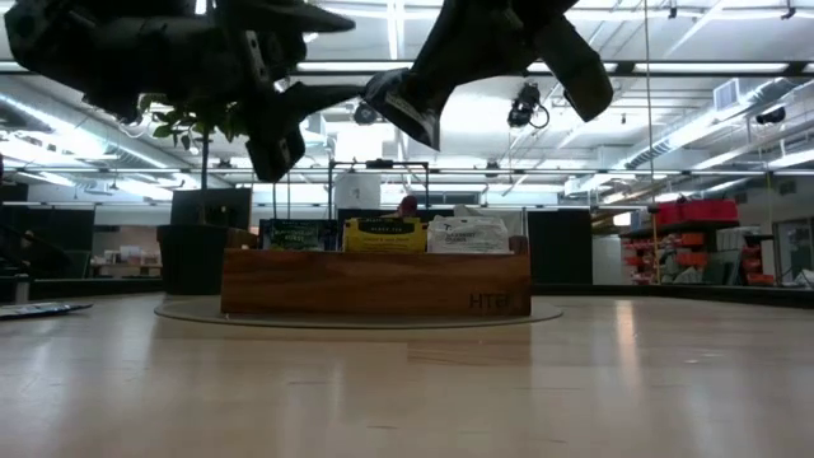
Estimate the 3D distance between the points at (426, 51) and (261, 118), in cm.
12.4
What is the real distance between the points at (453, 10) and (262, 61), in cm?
14.7
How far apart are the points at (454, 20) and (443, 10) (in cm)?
1.1
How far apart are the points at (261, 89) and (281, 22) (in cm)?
6.7
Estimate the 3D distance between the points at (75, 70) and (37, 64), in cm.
2.4
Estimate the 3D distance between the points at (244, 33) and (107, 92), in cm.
13.0
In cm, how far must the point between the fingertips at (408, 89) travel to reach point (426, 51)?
2.9
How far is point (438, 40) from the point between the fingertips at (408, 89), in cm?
3.9
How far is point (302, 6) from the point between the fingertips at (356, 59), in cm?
4.5
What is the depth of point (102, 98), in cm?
31.8
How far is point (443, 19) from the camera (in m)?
0.272
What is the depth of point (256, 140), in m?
0.326
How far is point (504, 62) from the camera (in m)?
0.274
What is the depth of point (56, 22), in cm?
30.3
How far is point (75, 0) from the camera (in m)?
0.303
